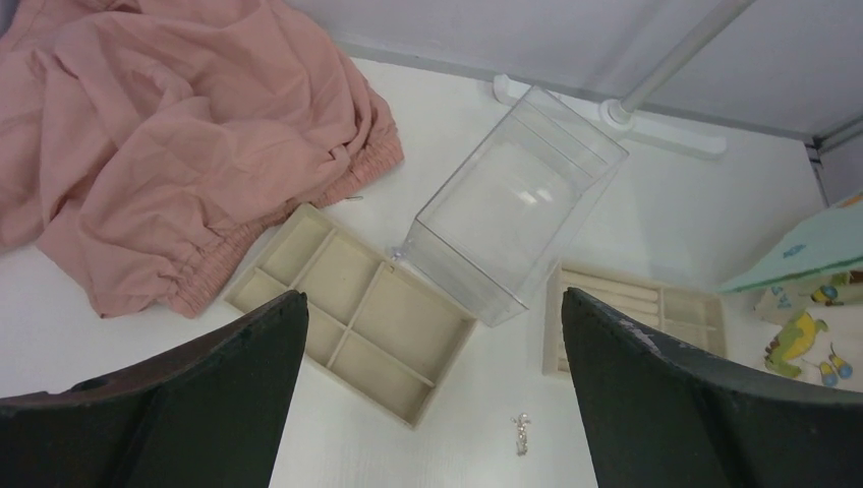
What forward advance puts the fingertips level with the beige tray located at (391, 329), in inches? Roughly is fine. Close to 6 in.
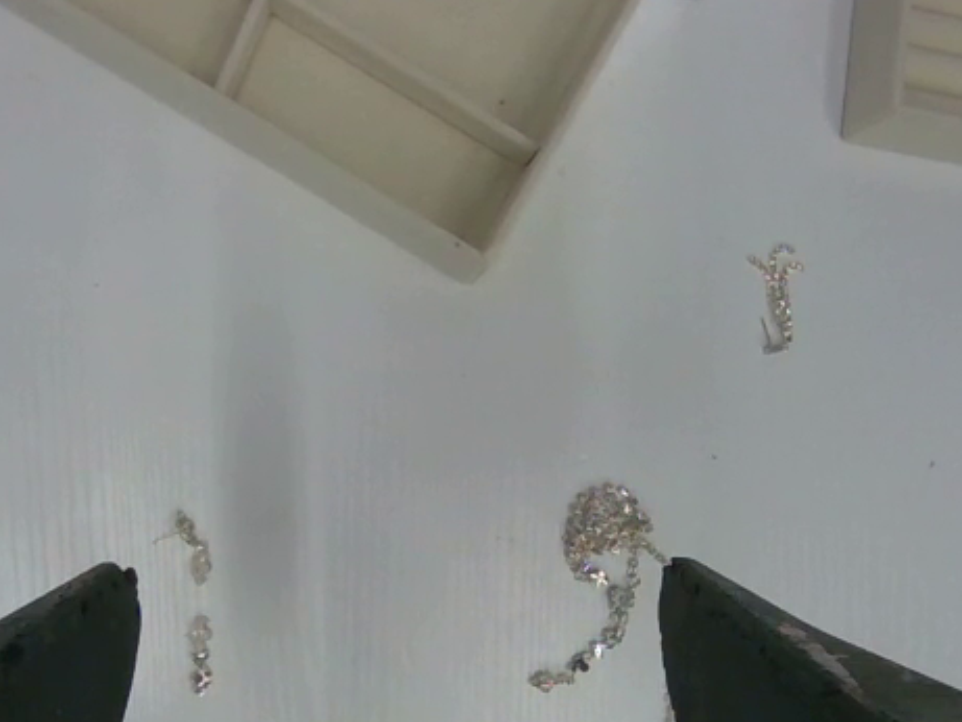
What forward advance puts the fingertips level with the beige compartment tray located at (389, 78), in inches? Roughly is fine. Close to 9 in.
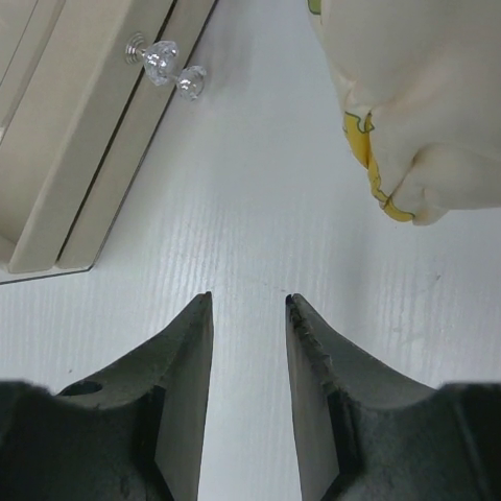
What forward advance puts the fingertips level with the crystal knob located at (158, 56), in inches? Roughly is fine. Close to 4 in.
